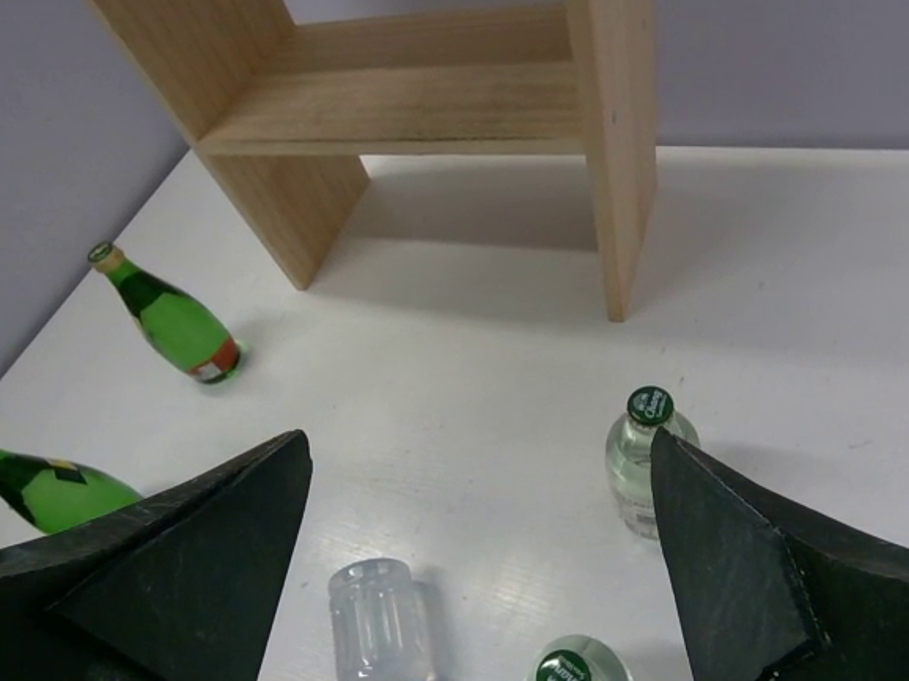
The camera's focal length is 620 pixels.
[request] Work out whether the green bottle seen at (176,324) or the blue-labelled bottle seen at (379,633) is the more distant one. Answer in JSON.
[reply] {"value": "green bottle"}
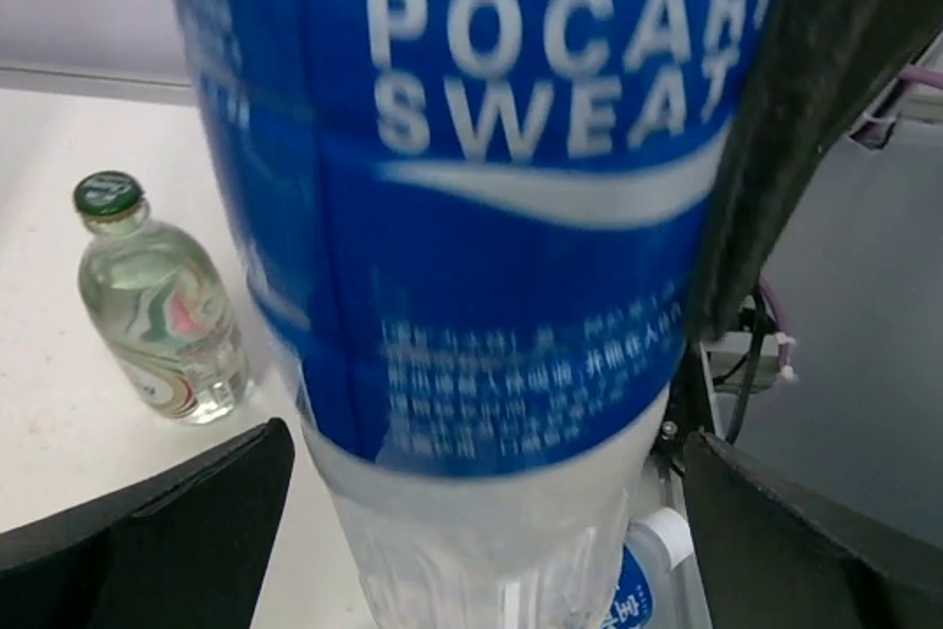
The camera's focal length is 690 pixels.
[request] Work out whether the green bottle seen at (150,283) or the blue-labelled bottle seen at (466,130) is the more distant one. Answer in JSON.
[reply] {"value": "green bottle"}
